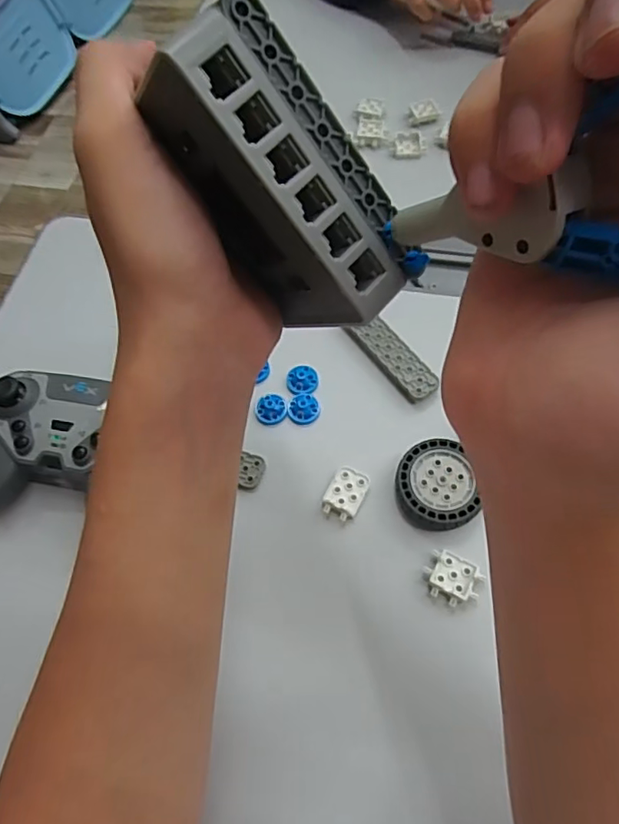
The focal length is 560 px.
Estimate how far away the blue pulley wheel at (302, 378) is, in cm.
43.8
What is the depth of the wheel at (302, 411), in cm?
42.8
